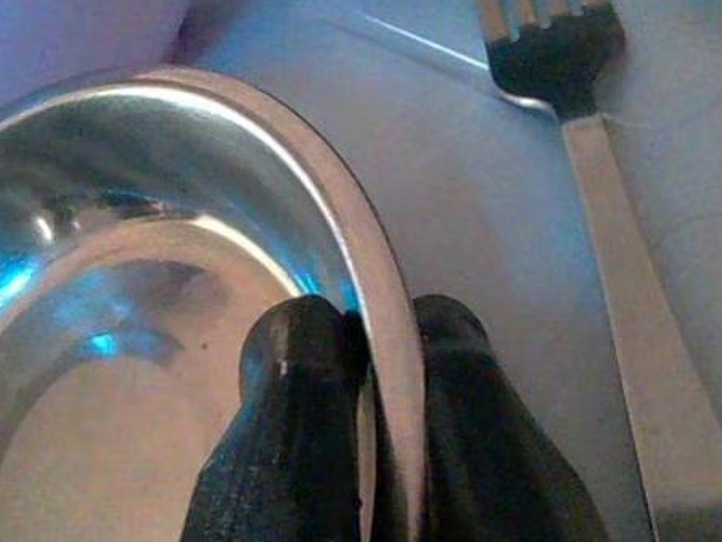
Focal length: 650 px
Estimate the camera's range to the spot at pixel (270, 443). Approximately 6.3 cm.
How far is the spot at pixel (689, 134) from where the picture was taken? Approximately 11.9 cm.
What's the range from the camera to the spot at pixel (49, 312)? Approximately 15.1 cm.
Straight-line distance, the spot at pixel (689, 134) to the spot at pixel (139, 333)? Approximately 11.4 cm.
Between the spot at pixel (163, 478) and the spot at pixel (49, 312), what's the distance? Approximately 5.8 cm.
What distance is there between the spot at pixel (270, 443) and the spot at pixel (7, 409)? Approximately 11.2 cm.
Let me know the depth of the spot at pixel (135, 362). Approximately 13.5 cm.
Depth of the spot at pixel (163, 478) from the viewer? Approximately 11.8 cm.
